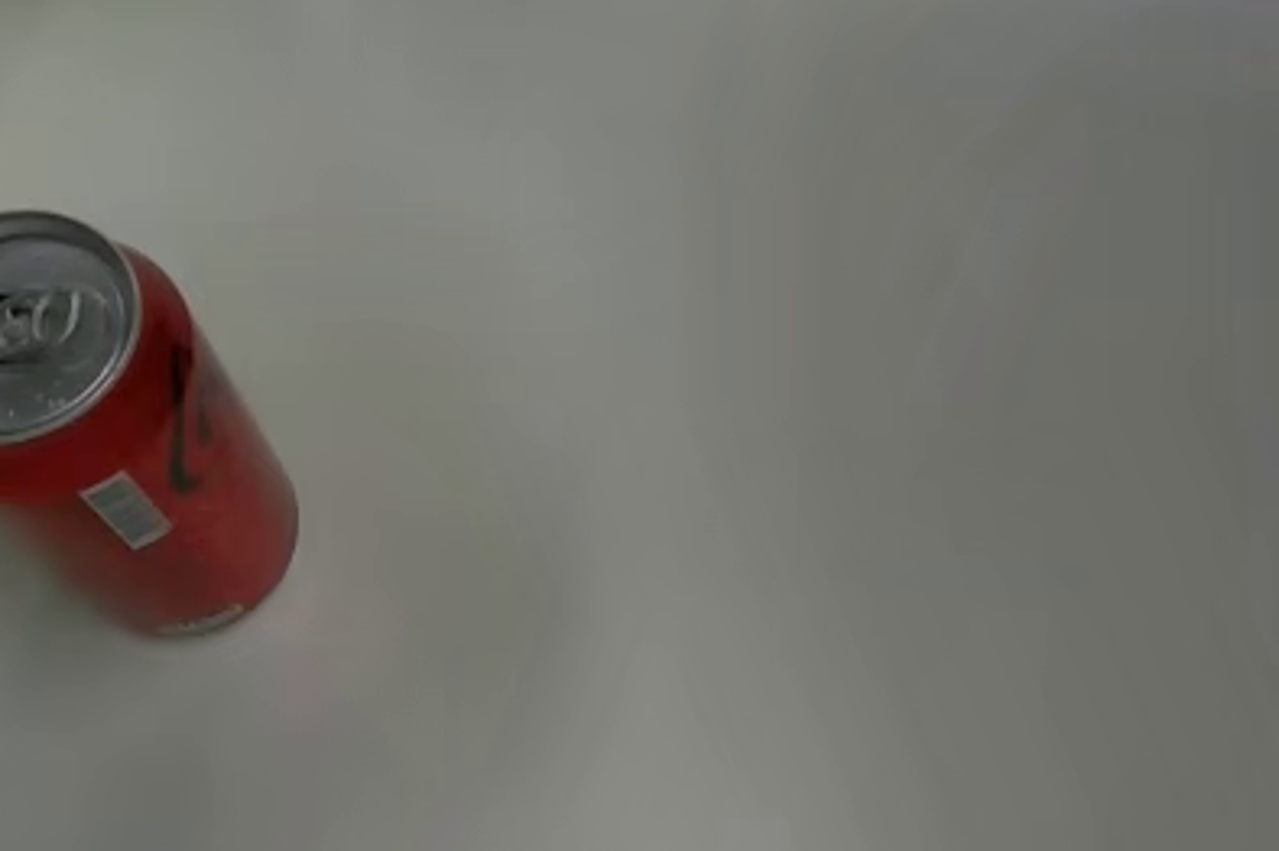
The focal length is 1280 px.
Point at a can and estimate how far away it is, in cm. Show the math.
Position in the image: (66, 384)
Endpoints: (8, 511), (194, 325)
Size in the image = √((194 - 8)² + (511 - 325)²) = 263 px
Real size ≈ 5.6 cm
Distance = focal length · real size / size in the image = 1280 · 5.6 / 263 = 27.3 cm
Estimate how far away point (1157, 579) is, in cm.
37.0
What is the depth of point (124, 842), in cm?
34.4
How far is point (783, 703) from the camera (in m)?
0.36
